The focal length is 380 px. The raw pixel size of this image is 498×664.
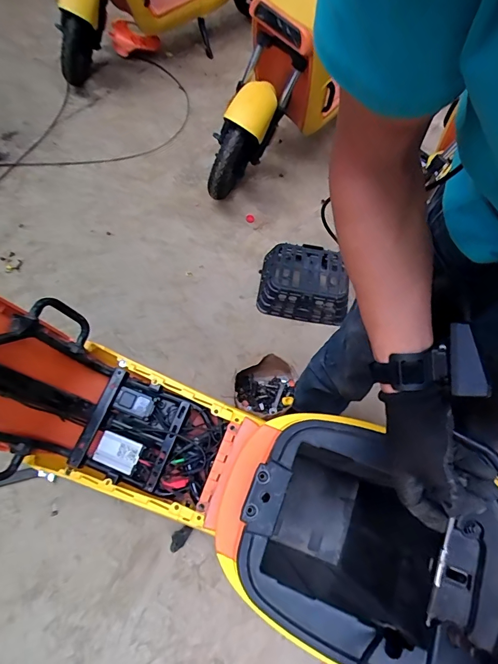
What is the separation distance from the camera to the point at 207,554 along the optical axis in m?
0.942

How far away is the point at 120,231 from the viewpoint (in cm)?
147.1

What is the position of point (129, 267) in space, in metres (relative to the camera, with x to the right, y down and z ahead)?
(-0.437, -0.234, 1.384)

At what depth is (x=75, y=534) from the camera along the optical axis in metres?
0.963

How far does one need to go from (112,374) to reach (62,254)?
2.336ft

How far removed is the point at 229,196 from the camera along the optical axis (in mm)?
1563

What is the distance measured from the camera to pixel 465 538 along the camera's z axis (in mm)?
453

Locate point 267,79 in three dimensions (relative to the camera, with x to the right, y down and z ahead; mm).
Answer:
(65, -868, 1303)

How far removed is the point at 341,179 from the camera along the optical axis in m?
0.309

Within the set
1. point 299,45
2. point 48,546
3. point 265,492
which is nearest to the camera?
point 265,492

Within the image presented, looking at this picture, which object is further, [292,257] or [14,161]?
[14,161]

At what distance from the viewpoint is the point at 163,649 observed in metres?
0.862

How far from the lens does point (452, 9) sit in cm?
18.5

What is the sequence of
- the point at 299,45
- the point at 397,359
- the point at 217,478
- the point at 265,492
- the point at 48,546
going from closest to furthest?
the point at 397,359 → the point at 265,492 → the point at 217,478 → the point at 48,546 → the point at 299,45

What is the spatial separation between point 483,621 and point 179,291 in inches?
45.51

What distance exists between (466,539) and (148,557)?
77.2 cm

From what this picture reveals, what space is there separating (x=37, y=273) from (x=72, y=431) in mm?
736

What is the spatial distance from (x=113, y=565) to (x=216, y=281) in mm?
892

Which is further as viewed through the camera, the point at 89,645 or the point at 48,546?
the point at 48,546

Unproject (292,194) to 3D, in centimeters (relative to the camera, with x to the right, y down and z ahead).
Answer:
(17.9, -56.2, 154.7)

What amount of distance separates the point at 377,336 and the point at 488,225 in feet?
0.490

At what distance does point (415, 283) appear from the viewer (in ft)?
1.130

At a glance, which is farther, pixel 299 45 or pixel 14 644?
pixel 299 45
